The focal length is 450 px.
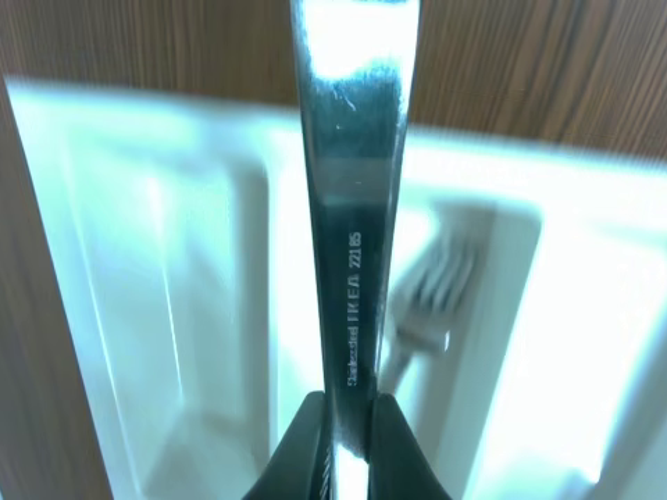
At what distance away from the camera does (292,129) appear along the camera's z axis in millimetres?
172

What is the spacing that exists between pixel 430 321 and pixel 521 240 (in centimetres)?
6.5

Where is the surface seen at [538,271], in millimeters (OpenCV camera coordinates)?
(97, 10, 209)

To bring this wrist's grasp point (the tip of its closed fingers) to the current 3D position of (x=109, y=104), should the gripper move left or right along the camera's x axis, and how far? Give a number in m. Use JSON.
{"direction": "left", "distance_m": 0.094}

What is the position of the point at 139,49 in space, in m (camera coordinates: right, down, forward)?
(-0.095, -0.098, 0.221)

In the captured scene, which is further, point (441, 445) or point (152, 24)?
point (441, 445)

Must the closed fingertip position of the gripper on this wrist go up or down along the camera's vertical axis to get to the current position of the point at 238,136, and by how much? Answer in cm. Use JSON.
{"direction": "up", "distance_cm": 7.9}

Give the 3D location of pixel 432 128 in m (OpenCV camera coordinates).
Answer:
(0.045, -0.054, 0.200)

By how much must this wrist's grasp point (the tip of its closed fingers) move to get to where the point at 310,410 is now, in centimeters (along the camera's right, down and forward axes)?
(-0.7, -0.5, -1.3)

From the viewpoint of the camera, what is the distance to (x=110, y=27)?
0.725 feet

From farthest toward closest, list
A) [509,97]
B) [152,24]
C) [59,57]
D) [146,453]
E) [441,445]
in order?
[146,453], [441,445], [59,57], [152,24], [509,97]

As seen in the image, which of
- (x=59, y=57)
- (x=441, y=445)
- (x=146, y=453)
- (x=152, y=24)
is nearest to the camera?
(x=152, y=24)

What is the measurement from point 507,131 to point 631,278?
89 millimetres

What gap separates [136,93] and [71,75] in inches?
1.55

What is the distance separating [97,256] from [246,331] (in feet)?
0.307

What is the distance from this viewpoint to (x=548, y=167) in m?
0.154

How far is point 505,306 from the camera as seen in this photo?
0.694 ft

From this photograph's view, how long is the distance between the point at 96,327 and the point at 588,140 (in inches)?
10.06

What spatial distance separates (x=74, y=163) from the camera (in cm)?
20.3

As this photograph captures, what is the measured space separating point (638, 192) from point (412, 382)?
0.507 feet

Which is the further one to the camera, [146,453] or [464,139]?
[146,453]

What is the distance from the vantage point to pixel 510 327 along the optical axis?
0.213 m

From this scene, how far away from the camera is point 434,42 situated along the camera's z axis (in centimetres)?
18.4

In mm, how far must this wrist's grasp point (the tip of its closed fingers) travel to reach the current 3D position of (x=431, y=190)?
136

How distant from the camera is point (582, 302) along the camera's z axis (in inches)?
8.31

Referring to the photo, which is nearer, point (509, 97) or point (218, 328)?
point (509, 97)

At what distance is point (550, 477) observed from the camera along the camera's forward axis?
0.263 m
